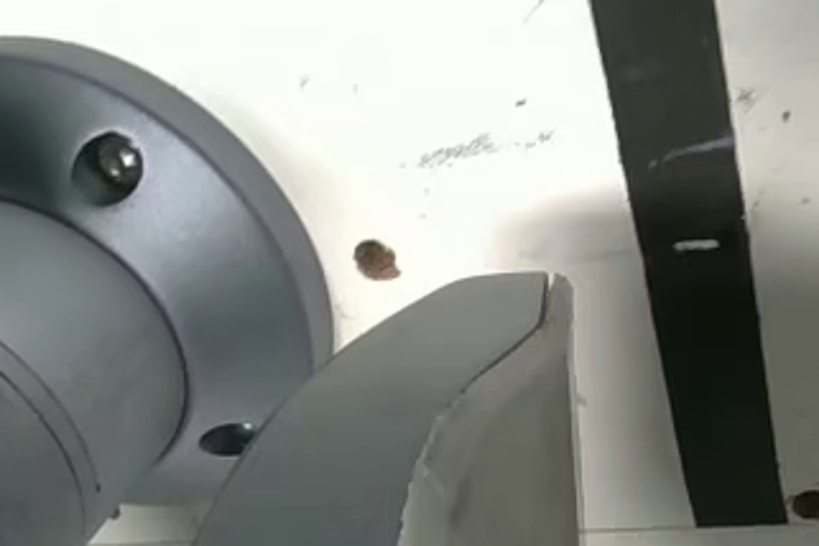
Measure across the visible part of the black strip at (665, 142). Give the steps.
True size ≈ 1.9 cm
Edge pixels: (622, 151), (732, 129)
Size in the image = √((732 - 622)² + (151 - 129)²) = 112 px
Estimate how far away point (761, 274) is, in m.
0.184
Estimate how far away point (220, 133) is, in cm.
18.3
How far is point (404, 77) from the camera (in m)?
0.174
